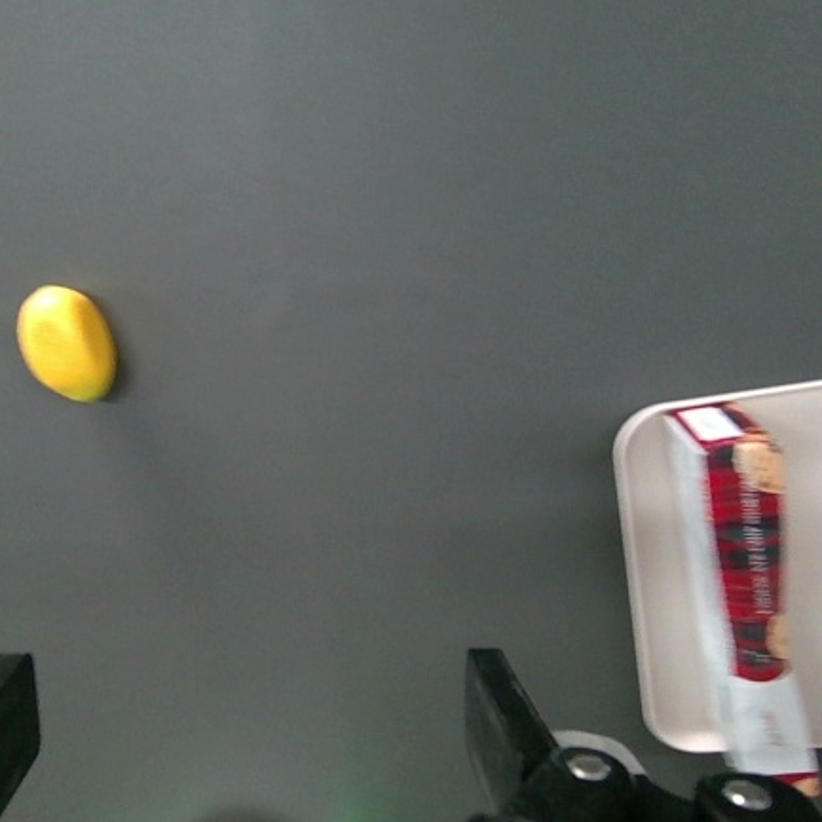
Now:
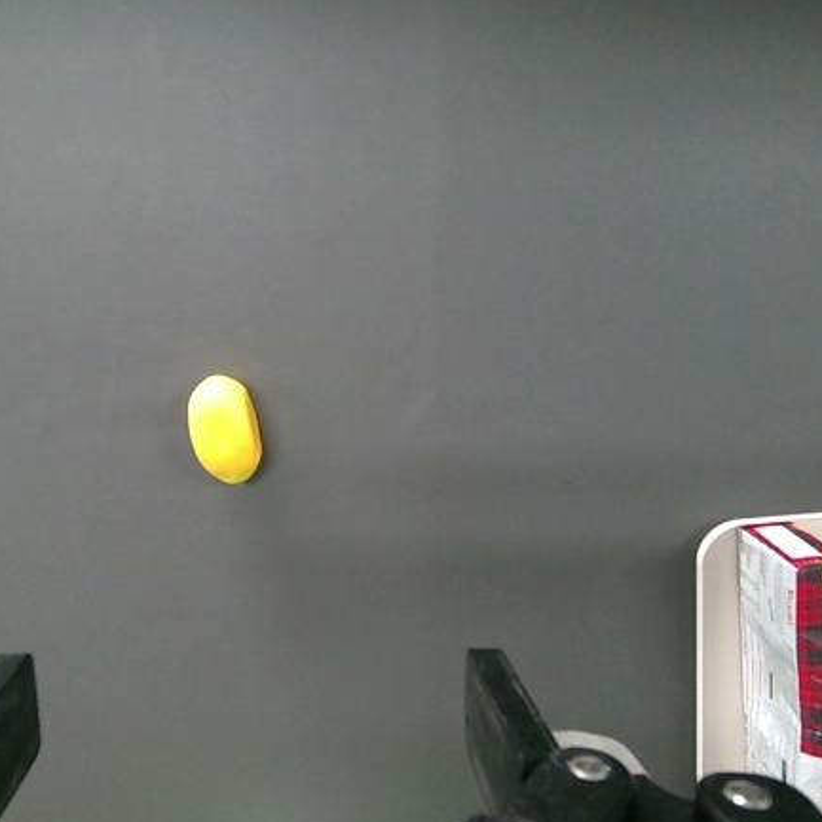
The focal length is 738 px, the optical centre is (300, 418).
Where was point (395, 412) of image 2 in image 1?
[245, 309]
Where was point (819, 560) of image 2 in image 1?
[732, 441]
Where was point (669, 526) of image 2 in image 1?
[577, 415]
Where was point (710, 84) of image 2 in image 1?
out of view
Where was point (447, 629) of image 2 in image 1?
[337, 547]
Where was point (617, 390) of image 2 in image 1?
[492, 256]
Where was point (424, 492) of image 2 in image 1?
[289, 396]
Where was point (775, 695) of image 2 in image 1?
[713, 611]
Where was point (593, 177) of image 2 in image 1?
out of view
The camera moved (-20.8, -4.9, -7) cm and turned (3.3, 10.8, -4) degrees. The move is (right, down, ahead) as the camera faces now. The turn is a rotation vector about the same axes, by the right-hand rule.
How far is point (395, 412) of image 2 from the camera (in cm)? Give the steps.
Same point in image 1: (245, 309)
Lens distortion: small
Corrected for the turn = (245, 309) rotated by (-3.3, -10.8, 4) degrees = (109, 341)
Parallax in x = 109 - 395 = -286 px
Pixels from centre = 109 - 300 = -191 px
Depth = (focal length * move right - pixels from centre * move ahead) / parallax = (738 * (-20.8) - (-191) * (-7)) / (-286) = (-15350.4 - 1337) / (-286) = -16687.4 / (-286) = 58.3 cm
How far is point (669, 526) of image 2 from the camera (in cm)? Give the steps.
Same point in image 1: (577, 415)
Lens distortion: small
Corrected for the turn = (577, 415) rotated by (-3.3, -10.8, 4) degrees = (426, 470)
Parallax in x = 426 - 669 = -243 px
Pixels from centre = 426 - 300 = 126 px
Depth = (focal length * move right - pixels from centre * move ahead) / parallax = (738 * (-20.8) - 126 * (-7)) / (-243) = (-15350.4 - (-882)) / (-243) = -14468.4 / (-243) = 59.5 cm
